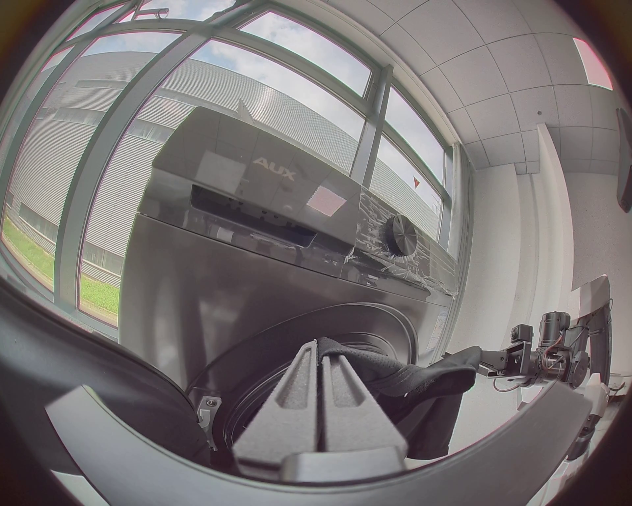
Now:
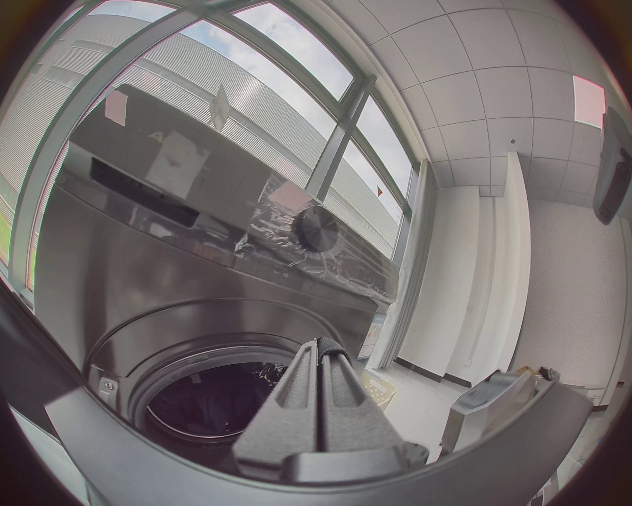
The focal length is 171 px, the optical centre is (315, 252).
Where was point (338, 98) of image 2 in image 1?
[360, 93]
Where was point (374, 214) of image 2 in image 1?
[414, 206]
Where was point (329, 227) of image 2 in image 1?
[410, 233]
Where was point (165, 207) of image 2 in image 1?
[280, 230]
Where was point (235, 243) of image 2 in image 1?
[344, 257]
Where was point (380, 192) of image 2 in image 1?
[417, 183]
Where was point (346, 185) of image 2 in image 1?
[378, 181]
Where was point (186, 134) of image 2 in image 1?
[284, 158]
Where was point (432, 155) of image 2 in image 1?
[463, 137]
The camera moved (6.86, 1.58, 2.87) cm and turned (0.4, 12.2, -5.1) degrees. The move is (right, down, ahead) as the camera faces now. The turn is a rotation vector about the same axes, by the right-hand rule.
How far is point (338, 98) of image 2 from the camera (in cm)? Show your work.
Match in image 1: (360, 93)
Lens distortion: too large to triangulate
Depth by eye ≈ 119.7 cm
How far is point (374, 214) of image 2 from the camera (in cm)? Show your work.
Match in image 1: (414, 206)
Lens distortion: too large to triangulate
Depth by eye ≈ 167.5 cm
